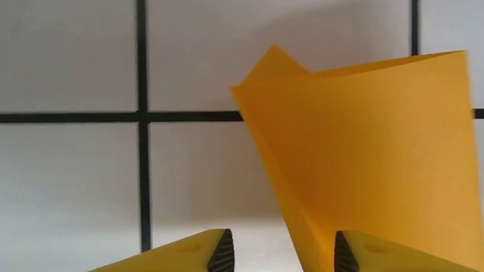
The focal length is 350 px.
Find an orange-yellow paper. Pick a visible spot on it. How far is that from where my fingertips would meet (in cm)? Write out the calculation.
Where the fingertips would meet: pixel (284, 245), depth ≈ 9.4 cm
Orange-yellow paper: pixel (366, 146), depth ≈ 12.6 cm
Ahead = object depth − fingertip depth = 12.6 − 9.4 = 3.2 cm
Right of the fingertips ≈ 3.0 cm
Down from the fingertips ≈ -2.4 cm
Straight-line distance = √(ahead² + right² + down²) = √(3.2² + 3.0² + (-2.4)²) = 5.0 cm
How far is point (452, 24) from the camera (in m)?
0.134
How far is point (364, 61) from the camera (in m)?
0.130
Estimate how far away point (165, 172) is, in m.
0.125
